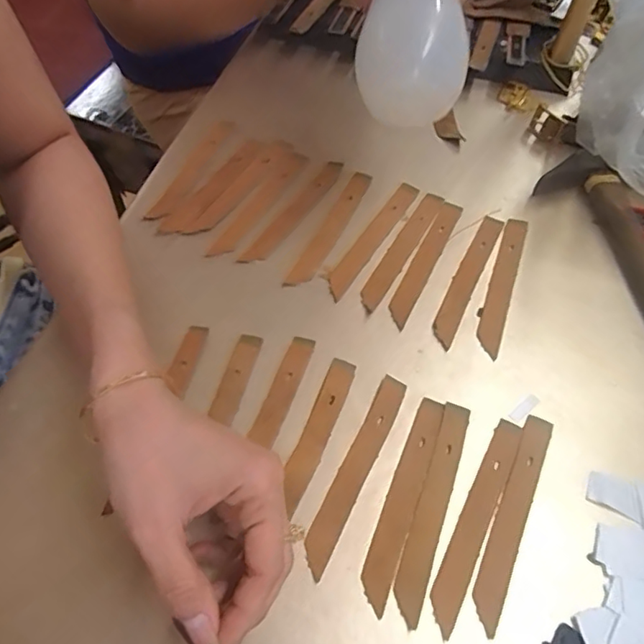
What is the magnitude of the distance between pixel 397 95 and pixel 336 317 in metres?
0.15

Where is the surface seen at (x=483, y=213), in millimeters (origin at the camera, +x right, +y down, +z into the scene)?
(129, -86, 436)

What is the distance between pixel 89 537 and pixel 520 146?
446mm

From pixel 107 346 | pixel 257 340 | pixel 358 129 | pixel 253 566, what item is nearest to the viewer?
pixel 253 566

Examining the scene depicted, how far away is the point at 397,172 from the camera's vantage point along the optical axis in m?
0.45

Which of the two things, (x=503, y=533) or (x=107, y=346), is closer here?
(x=107, y=346)

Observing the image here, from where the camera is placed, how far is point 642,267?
0.40 metres

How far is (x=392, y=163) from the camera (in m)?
0.46

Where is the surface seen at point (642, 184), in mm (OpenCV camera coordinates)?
(219, -94, 373)

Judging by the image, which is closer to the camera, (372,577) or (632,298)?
(372,577)

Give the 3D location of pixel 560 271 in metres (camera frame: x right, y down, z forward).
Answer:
(0.179, -0.038, 0.411)

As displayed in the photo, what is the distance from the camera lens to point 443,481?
0.33 meters

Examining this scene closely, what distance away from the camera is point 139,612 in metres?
0.28

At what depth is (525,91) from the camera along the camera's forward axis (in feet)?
1.67

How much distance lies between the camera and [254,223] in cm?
42.7

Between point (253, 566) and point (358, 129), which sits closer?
point (253, 566)

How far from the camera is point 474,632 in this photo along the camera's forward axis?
28.3 centimetres

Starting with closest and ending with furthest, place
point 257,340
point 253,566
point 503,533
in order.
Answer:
point 253,566, point 503,533, point 257,340

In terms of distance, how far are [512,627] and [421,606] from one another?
48 millimetres

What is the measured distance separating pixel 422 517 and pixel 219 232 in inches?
9.86

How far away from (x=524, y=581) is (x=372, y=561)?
0.08m

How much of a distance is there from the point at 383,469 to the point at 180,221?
24.2 centimetres

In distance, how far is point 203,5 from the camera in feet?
1.50
